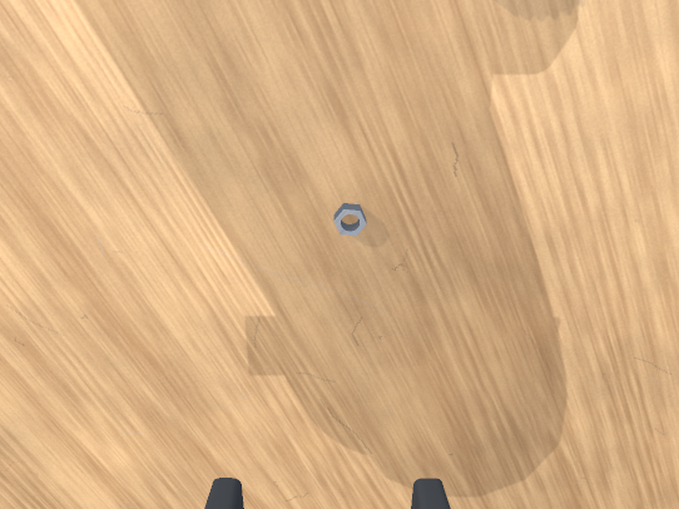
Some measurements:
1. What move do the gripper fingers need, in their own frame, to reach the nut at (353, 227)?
9 millimeters right, 8 millimeters up and 103 millimeters forward
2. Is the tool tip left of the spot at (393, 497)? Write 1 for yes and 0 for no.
1
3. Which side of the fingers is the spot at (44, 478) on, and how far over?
126 millimeters left
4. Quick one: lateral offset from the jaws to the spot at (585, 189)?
86 millimeters right
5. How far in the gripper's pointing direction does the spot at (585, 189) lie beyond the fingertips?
106 millimeters
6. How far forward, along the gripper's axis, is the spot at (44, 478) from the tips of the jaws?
106 millimeters
